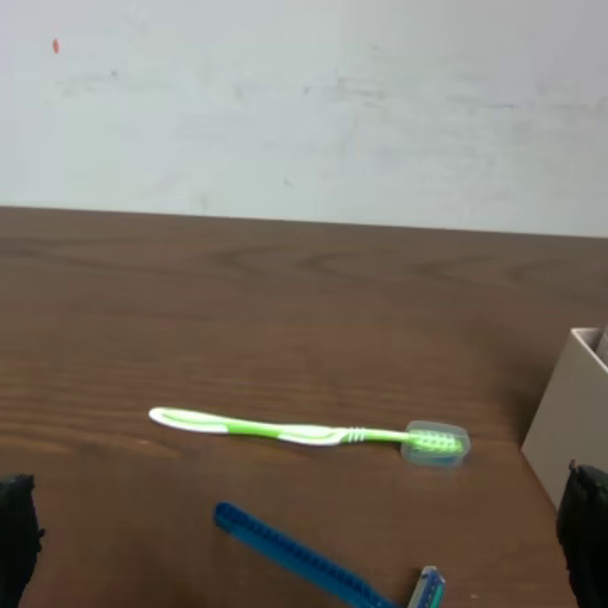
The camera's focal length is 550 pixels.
What's the z-distance of the toothbrush seen at (431, 441) from the camera? (Unit: m) Leave out the unit.
Answer:
0.31
L/R offset to the toothbrush seen at (431, 441) from the tips? (Unit: m)
Answer:
0.08 right
